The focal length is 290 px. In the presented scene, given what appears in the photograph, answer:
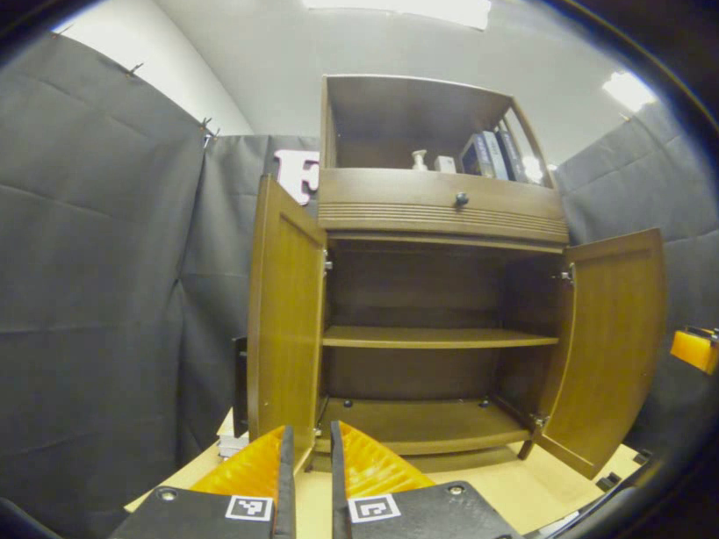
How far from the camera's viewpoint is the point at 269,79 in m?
2.068

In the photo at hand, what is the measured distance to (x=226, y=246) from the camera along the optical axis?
1080 millimetres

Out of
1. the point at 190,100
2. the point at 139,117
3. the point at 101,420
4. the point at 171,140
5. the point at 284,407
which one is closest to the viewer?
the point at 284,407

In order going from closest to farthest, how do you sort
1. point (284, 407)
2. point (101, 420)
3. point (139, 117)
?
point (284, 407)
point (101, 420)
point (139, 117)

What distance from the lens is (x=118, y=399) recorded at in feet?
1.724

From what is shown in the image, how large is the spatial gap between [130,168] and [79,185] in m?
0.252

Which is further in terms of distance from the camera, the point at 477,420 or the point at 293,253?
the point at 477,420

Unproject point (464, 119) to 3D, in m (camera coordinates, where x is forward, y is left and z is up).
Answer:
(0.850, -0.415, 0.622)

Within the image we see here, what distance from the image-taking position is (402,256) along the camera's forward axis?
2.952ft

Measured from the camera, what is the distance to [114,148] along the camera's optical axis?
1.997ft

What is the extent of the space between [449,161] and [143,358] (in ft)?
4.121

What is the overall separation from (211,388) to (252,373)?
92.1 centimetres

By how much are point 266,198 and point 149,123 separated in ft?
3.554

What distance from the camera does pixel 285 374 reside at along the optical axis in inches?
13.53

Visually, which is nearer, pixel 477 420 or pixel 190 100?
pixel 477 420

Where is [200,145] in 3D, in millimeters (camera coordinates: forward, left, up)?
(1150, 775, 755)

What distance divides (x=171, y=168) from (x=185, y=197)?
172mm

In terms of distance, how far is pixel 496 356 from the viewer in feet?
2.831

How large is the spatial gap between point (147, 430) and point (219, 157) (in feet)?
4.662

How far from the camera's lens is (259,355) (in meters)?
0.260

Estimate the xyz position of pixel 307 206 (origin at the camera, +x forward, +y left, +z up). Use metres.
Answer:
(1.248, 0.229, 0.330)

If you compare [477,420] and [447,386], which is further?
[447,386]

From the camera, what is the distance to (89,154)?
1.650ft
